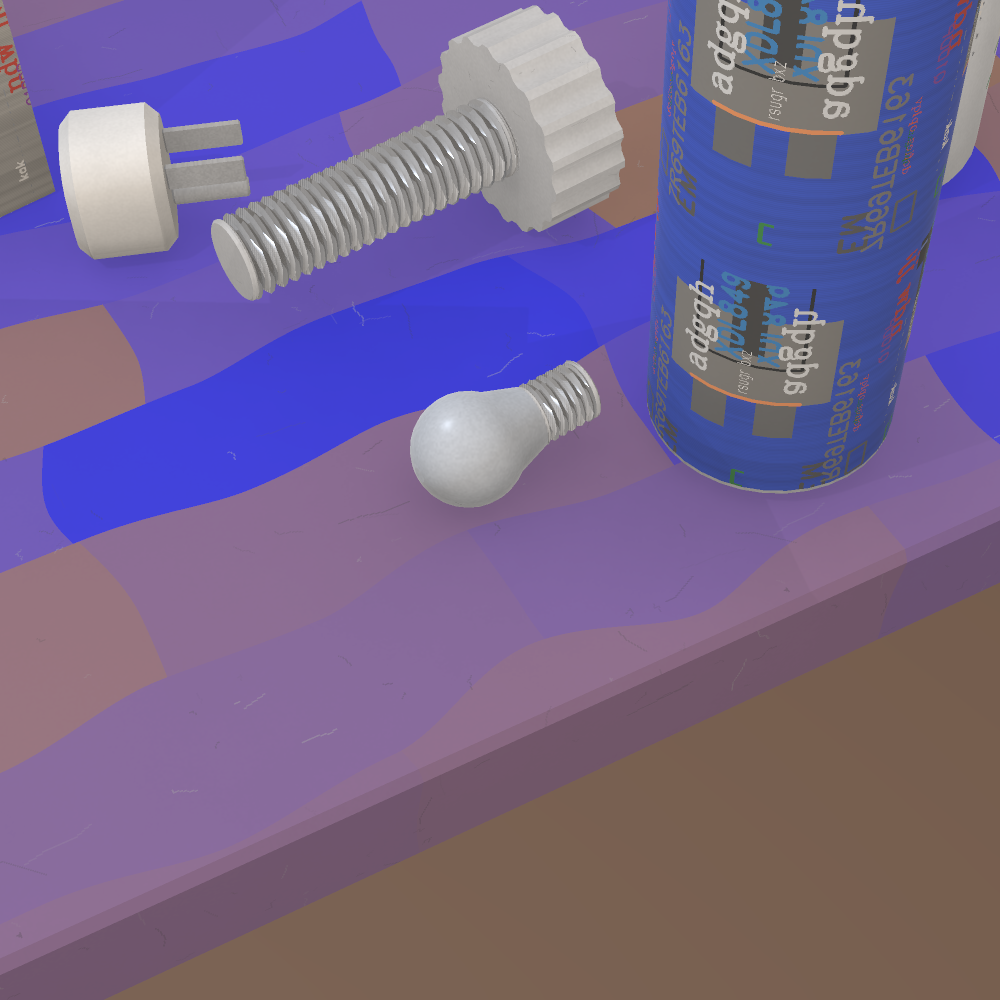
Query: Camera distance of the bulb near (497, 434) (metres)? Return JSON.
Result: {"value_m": 0.381}
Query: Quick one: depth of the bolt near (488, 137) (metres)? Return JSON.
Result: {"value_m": 0.425}
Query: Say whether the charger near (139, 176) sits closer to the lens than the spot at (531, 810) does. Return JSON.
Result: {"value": true}
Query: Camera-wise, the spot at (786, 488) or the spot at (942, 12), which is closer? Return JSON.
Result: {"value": "spot at (942, 12)"}
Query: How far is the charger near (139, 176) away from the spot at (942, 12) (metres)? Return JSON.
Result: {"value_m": 0.193}
